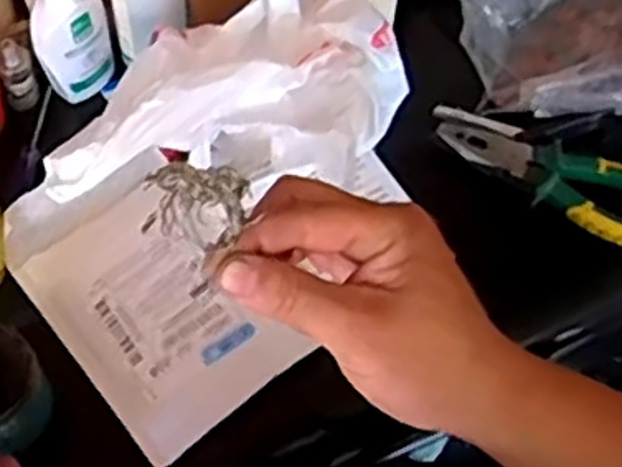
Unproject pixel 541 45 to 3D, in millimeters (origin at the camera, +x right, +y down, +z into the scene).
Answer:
(169, -139, 692)

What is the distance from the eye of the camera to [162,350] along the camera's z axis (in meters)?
0.553

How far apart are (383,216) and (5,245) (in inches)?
12.01

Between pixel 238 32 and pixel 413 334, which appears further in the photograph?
pixel 238 32

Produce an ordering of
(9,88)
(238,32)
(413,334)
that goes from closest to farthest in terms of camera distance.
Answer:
1. (413,334)
2. (238,32)
3. (9,88)

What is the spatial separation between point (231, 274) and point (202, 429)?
19.9 cm

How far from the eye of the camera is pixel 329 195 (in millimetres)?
394

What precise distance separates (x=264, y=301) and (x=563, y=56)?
0.410m

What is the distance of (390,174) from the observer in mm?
640

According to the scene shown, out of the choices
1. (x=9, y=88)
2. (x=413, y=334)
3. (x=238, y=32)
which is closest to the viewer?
(x=413, y=334)

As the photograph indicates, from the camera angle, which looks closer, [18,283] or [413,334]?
[413,334]

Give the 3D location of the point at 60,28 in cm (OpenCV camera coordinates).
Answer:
(-16.9, -13.8, 61.4)

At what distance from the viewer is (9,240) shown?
0.586 metres

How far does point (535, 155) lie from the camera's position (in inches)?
25.23

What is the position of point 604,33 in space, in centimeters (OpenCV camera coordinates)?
(20.6, -14.1, 66.5)

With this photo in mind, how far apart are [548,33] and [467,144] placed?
0.389 ft

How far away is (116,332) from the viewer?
565 millimetres

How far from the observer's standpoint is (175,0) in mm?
629

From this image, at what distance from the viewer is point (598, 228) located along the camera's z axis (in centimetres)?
61.2

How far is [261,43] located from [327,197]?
189 mm

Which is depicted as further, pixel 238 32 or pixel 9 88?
pixel 9 88

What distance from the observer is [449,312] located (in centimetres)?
37.2

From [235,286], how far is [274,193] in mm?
51
